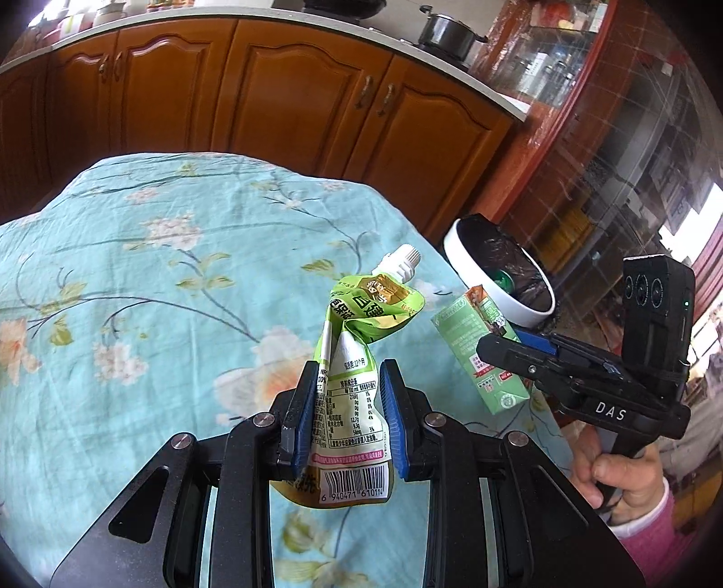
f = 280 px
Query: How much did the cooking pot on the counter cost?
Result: The photo can't show what the pot cost.
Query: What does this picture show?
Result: A gripper holds a crumpled pouch with a white cap above a floral cloth, while a second, hand-held gripper holds a green carton near a trash bin.
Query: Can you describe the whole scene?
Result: This is a kitchen with brown wooden cabinets along the back and a blue flowered cloth spread over a surface in front of them. Two black grippers are in view, one holding a twisted pouch and the other, held by a person's hand, holding a green carton. A white bin with a black bag inside stands on the right.
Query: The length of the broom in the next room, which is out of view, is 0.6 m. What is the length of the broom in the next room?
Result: 0.6 m
Query: Tell me the distance from the viewpoint to the crumpled green pouch at (361, 362). Report lengths in centimetres. No need to be exact.
Result: 12 cm
Query: Am I right that the spot at (356, 100) is closer to the camera than the spot at (313, 302), or not? Write 1 for yes and 0 for no.
Result: 0
Query: please estimate depth for the flowered counter at (135, 271)
Report lengths in centimetres. No need to be exact.
Result: 19 cm
